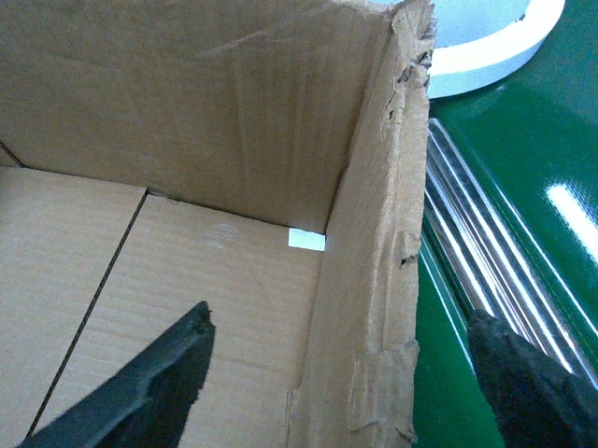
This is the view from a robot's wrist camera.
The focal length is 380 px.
What's the sideways correction so the jaws line up with the small white label seen at (307, 239)? Round it. Spell it out. One centimetre left
What's the remaining forward stroke to the small white label seen at (307, 239)? Round it. Spell it out. Eighteen centimetres
